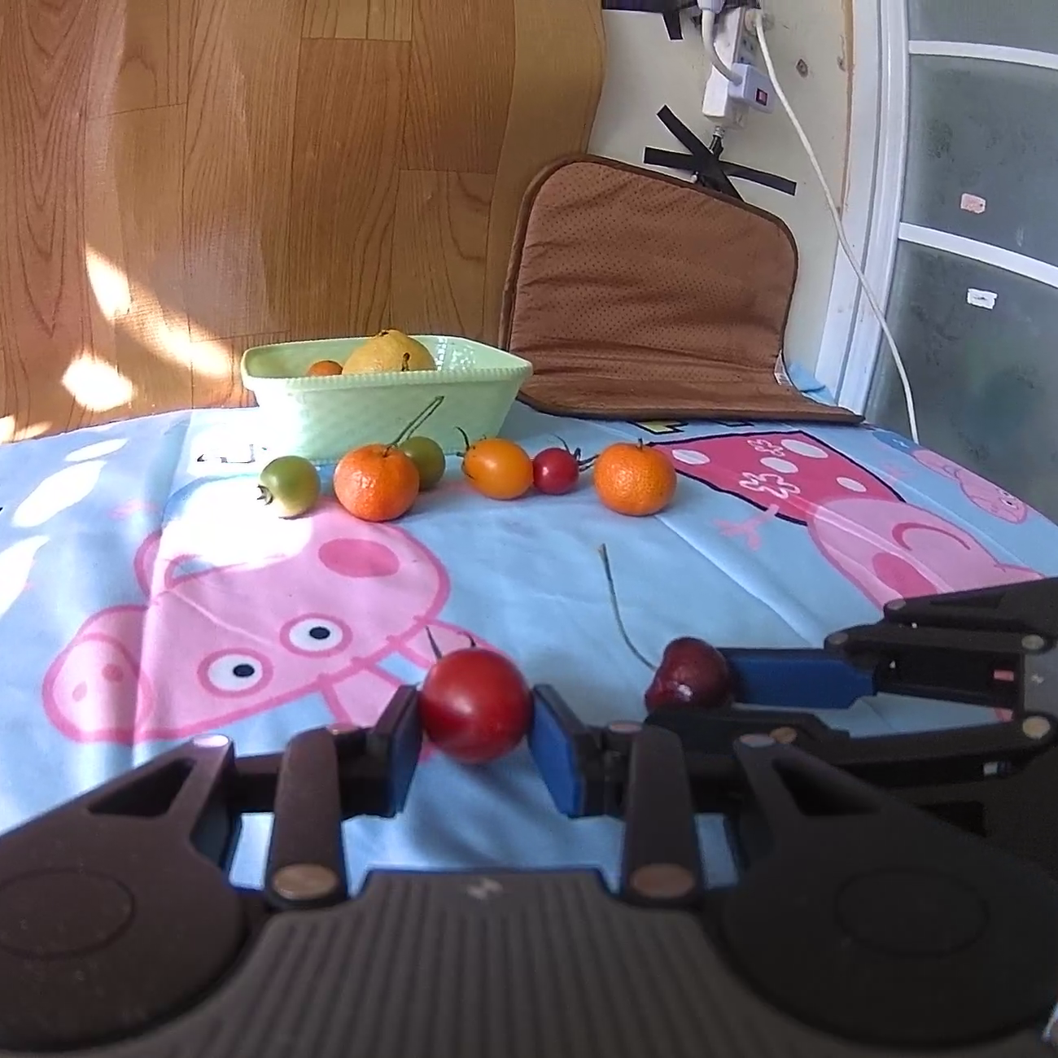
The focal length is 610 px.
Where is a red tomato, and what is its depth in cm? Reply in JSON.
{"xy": [475, 703], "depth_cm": 13.9}
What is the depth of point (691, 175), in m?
0.53
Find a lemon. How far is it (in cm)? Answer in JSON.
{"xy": [389, 351], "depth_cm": 38.9}
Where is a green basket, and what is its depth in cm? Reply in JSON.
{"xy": [326, 417], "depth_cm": 32.0}
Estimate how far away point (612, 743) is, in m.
0.11
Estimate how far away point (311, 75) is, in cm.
35.4
